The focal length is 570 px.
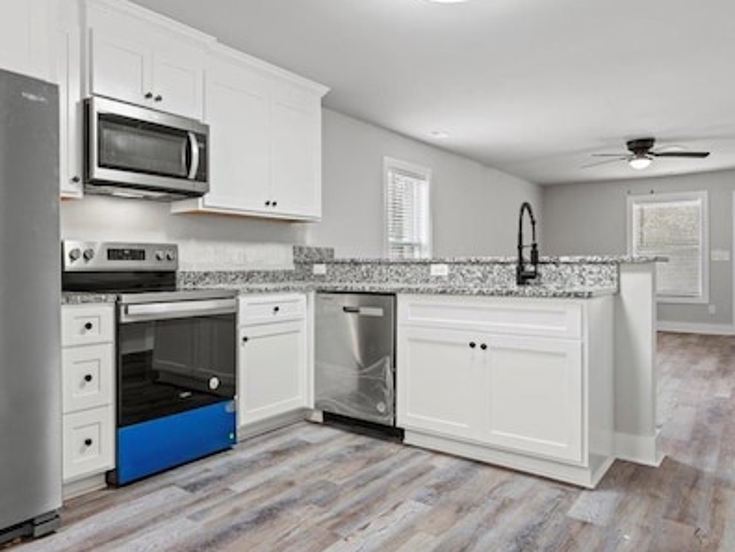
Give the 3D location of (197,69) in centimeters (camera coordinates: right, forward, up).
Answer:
(-99, 315, 119)

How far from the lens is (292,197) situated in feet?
12.7

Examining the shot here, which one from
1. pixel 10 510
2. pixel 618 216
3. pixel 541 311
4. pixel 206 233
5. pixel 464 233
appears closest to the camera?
pixel 10 510

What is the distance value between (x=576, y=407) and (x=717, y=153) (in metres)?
5.98

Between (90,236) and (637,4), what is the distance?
3102 millimetres

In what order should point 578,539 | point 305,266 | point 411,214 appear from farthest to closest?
point 411,214 > point 305,266 > point 578,539

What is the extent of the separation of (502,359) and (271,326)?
4.31 ft

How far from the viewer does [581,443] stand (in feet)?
9.06

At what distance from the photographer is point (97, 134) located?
2.53 m

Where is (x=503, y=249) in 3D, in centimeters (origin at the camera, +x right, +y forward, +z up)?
(191, 854, 38)

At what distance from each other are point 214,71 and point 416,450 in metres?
2.49

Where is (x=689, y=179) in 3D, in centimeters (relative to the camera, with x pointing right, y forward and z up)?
(460, 896, 141)

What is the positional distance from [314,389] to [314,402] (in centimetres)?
8

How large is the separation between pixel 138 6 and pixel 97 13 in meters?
0.24

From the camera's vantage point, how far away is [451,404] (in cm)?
314

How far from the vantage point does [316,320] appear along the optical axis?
3.65 meters

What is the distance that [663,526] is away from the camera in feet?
7.96

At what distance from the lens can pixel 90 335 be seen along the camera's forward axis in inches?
92.3

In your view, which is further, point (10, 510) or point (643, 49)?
point (643, 49)

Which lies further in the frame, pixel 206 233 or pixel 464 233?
pixel 464 233

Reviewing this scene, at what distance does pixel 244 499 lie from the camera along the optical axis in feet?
8.05

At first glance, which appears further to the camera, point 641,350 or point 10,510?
point 641,350

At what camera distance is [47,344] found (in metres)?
1.99
